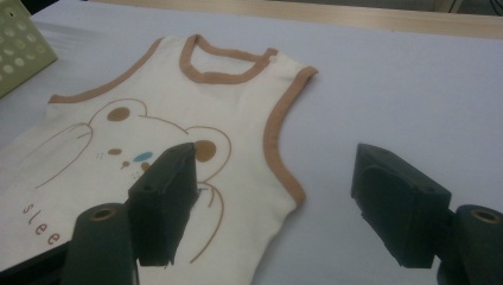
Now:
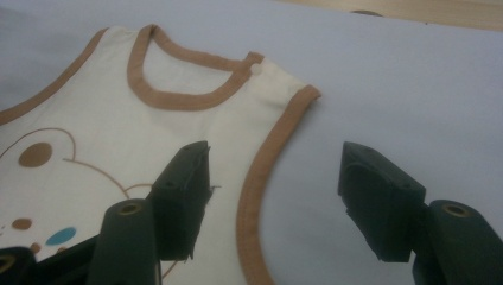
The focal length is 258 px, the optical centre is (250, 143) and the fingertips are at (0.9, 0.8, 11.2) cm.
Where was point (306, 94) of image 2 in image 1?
[308, 71]
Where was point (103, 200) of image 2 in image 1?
[170, 136]
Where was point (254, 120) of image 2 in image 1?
[272, 88]
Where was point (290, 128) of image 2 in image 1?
[297, 91]
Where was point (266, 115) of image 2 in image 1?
[280, 84]
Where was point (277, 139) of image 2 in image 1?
[288, 97]
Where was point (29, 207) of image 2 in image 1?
[118, 142]
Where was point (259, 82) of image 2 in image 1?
[275, 66]
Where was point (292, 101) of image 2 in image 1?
[298, 75]
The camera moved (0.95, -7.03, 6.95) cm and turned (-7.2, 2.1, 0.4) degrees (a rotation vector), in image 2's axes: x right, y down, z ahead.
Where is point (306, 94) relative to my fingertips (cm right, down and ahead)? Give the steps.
In image 1: (308, 71)
Lens distortion: small
Corrected for the turn = (308, 71) rotated by (7.2, -2.1, -0.4) degrees = (300, 35)
Parallax in y = 35 - 94 = -59 px
Pixels from centre = 35 - 143 = -108 px
Depth = (focal length * move down - pixels from centre * move ahead) / parallax = (258 * (-7.03) - (-108) * 6.95) / (-59) = (-1813.74 - (-750.6)) / (-59) = -1063.14 / (-59) = 18.0 cm
Right of the camera = (x - centre x) * depth / focal length = (306 - 250) * 18.0 / 258 = 3.9 cm
Down from the camera = (y - centre y) * depth / focal length = (94 - 143) * 18.0 / 258 = -3.4 cm
Offset = (right, down, depth) - fingertips = (3.9, -3.4, 18.0) - (0.9, 0.8, 11.2) = (3.0, -4.2, 6.8) cm
Between the fingers? no
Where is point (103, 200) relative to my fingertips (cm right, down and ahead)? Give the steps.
In image 1: (170, 136)
Lens distortion: small
Corrected for the turn = (170, 136) rotated by (7.2, -2.1, -0.4) degrees = (158, 104)
Parallax in y = 104 - 200 = -96 px
Pixels from centre = 104 - 143 = -39 px
Depth = (focal length * move down - pixels from centre * move ahead) / parallax = (258 * (-7.03) - (-39) * 6.95) / (-96) = (-1813.74 - (-271.05)) / (-96) = -1542.69 / (-96) = 16.1 cm
Right of the camera = (x - centre x) * depth / focal length = (103 - 250) * 16.1 / 258 = -9.2 cm
Down from the camera = (y - centre y) * depth / focal length = (200 - 143) * 16.1 / 258 = 3.6 cm
Offset = (right, down, depth) - fingertips = (-9.2, 3.6, 16.1) - (0.9, 0.8, 11.2) = (-10.1, 2.8, 4.9) cm
Between the fingers? no
